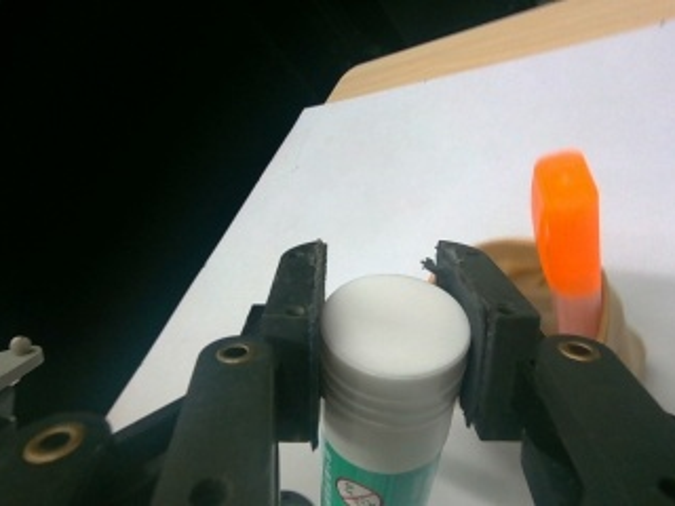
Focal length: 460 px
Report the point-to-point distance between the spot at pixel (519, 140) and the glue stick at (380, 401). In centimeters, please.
around 29.6 centimetres
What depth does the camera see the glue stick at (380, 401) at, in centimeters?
around 7.8 centimetres
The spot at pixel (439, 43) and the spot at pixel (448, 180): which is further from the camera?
the spot at pixel (439, 43)
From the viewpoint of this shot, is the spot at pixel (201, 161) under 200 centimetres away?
yes
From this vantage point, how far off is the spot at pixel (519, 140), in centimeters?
around 32.5 centimetres
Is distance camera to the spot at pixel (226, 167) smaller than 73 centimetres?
no
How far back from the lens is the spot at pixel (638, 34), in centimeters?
around 30.9 centimetres
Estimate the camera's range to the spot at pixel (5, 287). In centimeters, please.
around 89.8 centimetres
